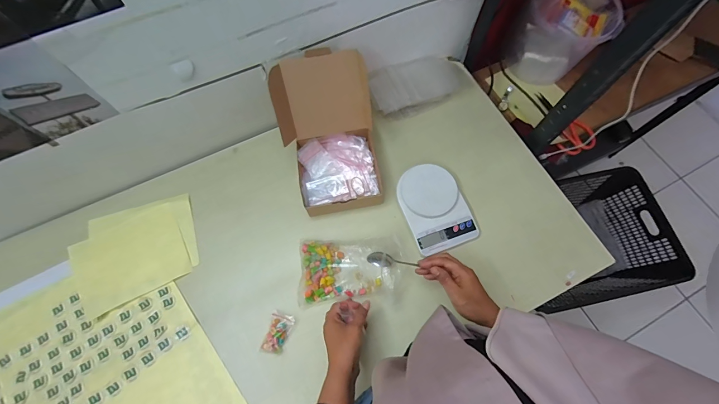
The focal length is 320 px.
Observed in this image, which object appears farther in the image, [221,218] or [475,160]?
[475,160]

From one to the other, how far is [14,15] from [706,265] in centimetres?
238.6

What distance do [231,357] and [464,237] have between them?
502 millimetres

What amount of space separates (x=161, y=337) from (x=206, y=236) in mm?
203

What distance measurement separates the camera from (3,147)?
509 millimetres

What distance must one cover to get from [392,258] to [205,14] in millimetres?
504

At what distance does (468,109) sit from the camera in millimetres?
786

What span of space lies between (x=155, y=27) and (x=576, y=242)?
843 millimetres

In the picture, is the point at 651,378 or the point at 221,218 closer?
the point at 651,378

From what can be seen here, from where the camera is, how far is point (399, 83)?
73.4 centimetres

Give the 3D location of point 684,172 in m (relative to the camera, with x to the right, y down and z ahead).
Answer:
(1.603, -0.147, 1.591)

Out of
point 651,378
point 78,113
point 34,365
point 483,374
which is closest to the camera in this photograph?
point 651,378

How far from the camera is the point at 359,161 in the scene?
2.239ft

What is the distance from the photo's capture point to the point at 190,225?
2.218ft

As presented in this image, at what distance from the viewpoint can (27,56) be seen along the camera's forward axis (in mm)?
418

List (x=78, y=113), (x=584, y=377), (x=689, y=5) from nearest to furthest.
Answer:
(x=584, y=377)
(x=689, y=5)
(x=78, y=113)

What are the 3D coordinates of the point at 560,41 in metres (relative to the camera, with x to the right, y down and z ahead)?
(0.468, -0.374, 0.752)

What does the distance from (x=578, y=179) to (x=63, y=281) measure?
1.64 metres

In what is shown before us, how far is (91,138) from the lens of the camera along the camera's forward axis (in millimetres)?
553

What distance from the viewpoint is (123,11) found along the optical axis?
42.4 cm

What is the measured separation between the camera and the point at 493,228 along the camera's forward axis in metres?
0.76

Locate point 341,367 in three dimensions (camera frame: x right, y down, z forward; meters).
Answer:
(-0.026, 0.244, 0.475)

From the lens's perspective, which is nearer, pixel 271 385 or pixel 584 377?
pixel 584 377
